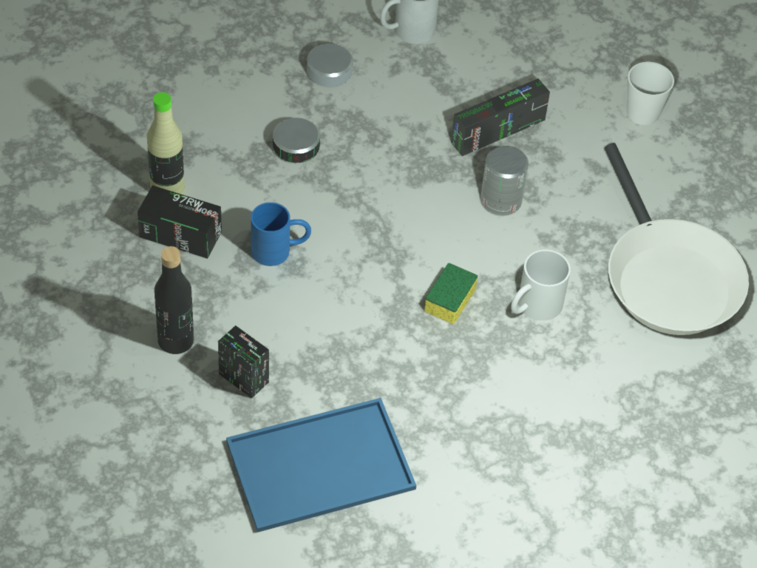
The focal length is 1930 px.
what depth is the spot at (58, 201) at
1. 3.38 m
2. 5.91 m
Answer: 1
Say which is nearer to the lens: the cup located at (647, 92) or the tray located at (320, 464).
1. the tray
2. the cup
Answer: 1
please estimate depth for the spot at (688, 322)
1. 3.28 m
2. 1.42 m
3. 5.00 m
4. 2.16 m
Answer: 1
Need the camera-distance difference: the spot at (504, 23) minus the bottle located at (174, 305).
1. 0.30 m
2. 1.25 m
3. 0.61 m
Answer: 3
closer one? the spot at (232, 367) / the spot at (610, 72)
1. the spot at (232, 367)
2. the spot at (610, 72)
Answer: 1
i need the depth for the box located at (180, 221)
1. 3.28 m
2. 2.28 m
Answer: 1
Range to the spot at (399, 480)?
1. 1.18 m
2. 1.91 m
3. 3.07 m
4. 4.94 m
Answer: 3
